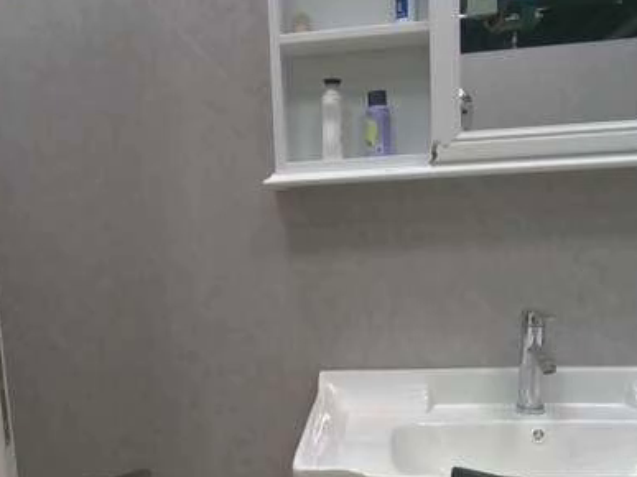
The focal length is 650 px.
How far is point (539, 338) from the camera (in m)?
1.129
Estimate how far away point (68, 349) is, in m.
1.371
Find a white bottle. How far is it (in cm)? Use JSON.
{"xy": [330, 101], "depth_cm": 114.1}
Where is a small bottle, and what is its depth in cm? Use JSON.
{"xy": [377, 114], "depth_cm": 113.7}
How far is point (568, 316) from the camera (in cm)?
119.9
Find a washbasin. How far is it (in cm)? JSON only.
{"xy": [619, 435], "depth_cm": 109.8}
